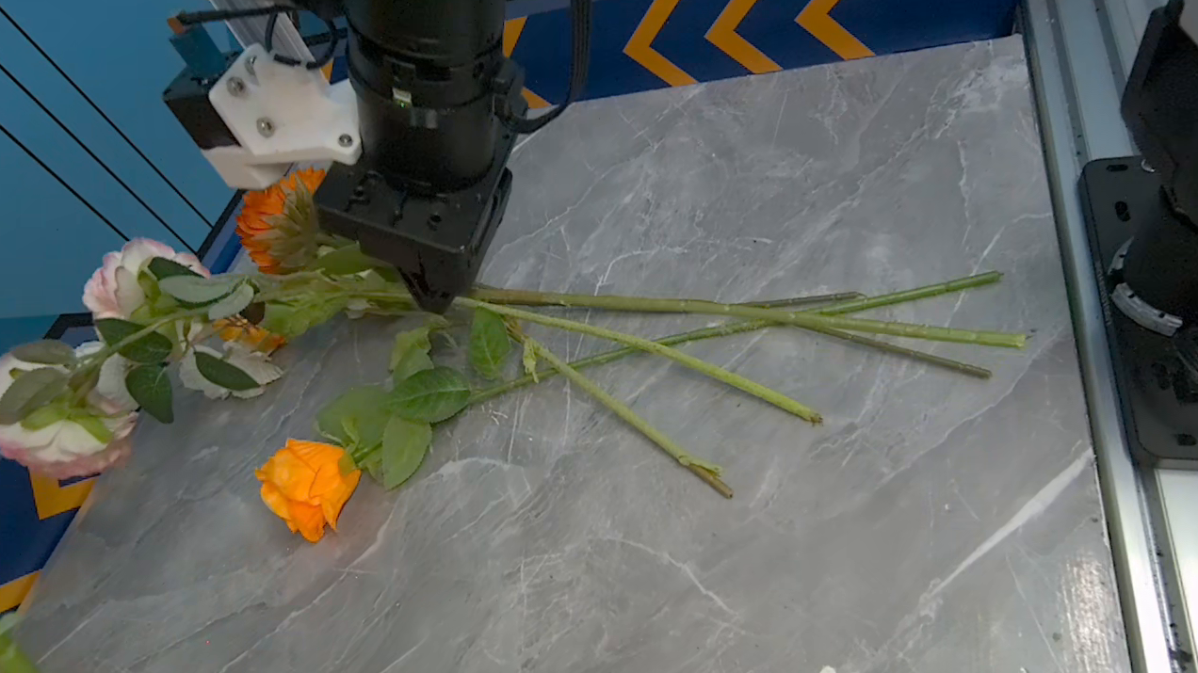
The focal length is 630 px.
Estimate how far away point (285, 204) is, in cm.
49.0
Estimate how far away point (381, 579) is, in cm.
40.7
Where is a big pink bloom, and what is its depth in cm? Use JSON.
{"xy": [113, 288], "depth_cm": 38.1}
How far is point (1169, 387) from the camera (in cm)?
31.8
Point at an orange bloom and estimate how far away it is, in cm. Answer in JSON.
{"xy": [308, 485], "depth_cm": 41.3}
